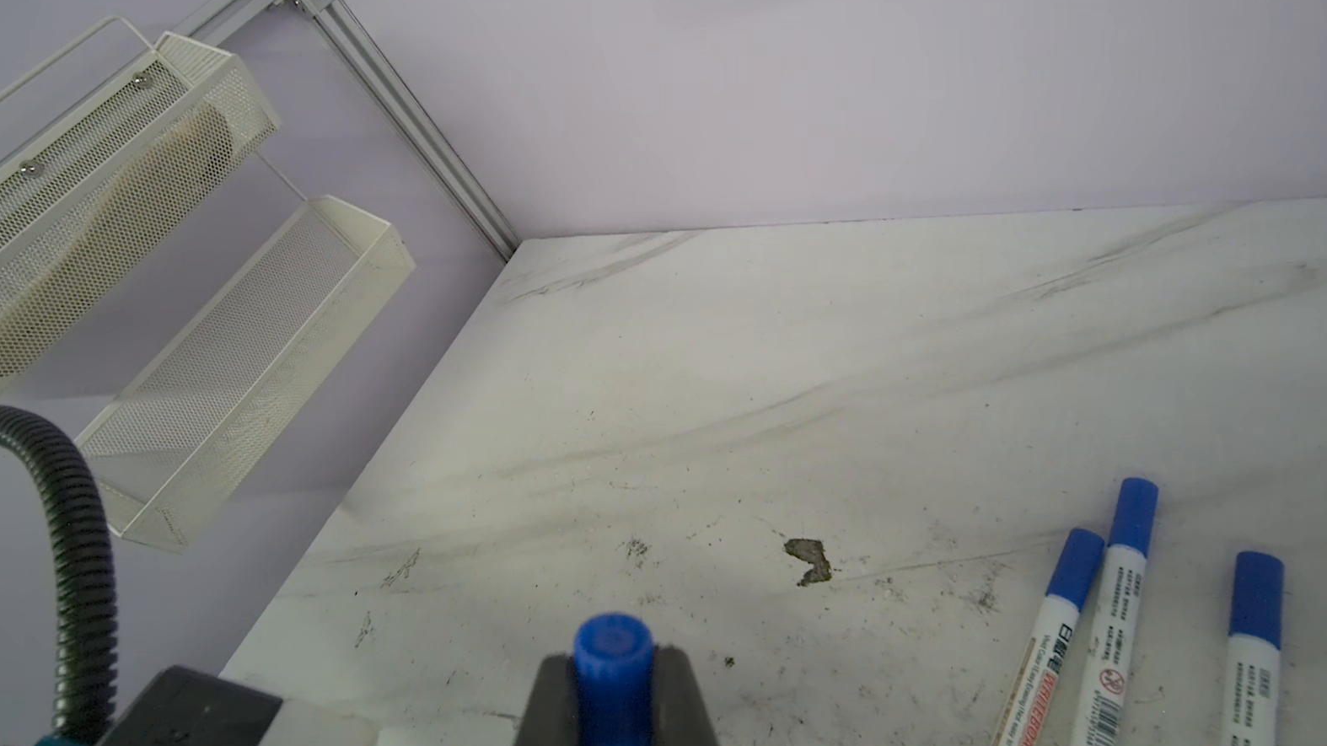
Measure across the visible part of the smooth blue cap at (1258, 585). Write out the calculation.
Real size ≈ 3.2 cm
Edge pixels: (1255, 637), (1260, 553)
Size in the image = √((1260 - 1255)² + (637 - 553)²) = 84 px
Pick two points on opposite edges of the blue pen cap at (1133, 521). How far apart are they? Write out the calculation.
Real size ≈ 3.2 cm
Edge pixels: (1127, 546), (1144, 479)
Size in the image = √((1144 - 1127)² + (546 - 479)²) = 69 px
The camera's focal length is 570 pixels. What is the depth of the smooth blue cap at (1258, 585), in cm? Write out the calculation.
Distance = focal length × real size / size in the image = 570 × 3.2 / 84 = 21.7 cm
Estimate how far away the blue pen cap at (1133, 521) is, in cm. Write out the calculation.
Distance = focal length × real size / size in the image = 570 × 3.2 / 69 = 26.4 cm
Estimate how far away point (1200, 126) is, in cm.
31.6
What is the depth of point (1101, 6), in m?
0.300
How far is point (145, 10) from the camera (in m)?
0.525
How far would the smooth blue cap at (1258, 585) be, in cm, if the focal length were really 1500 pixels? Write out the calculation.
Distance = focal length × real size / size in the image = 1500 × 3.2 / 84 = 57.1 cm
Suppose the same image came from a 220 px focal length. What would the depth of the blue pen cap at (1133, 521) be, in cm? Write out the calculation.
Distance = focal length × real size / size in the image = 220 × 3.2 / 69 = 10.2 cm
